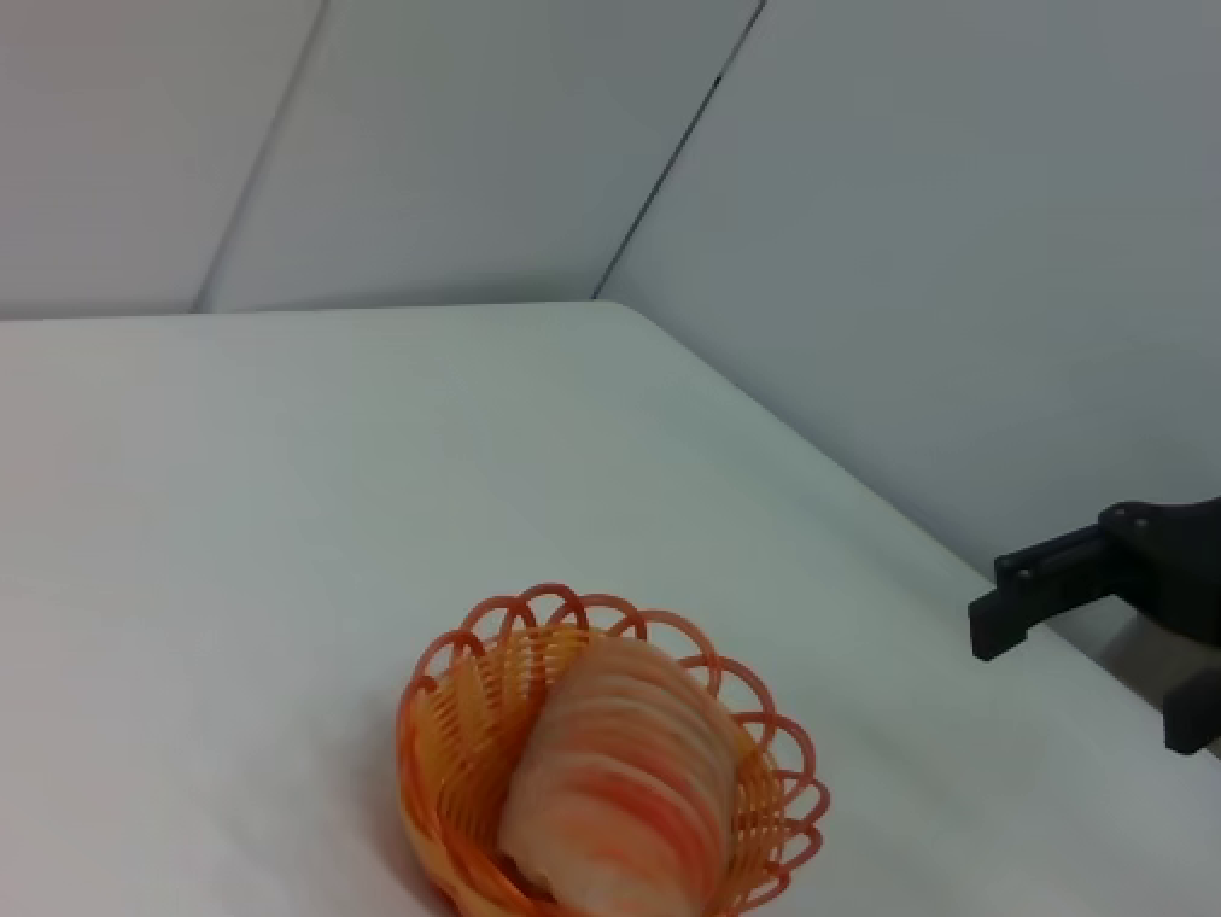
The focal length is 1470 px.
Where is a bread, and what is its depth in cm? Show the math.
Position in the image: (621, 783)
Edges: (530, 739), (733, 840)
Size in the image = √((733 − 530)² + (840 − 739)²) = 227 px
True size ≈ 7.1 cm
Distance = focal length × true size / size in the image = 1470 × 7.1 / 227 = 46.0 cm
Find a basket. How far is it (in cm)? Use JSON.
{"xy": [445, 727], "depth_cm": 46.0}
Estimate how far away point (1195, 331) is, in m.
0.83
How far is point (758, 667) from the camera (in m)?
0.67
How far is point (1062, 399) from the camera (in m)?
0.88
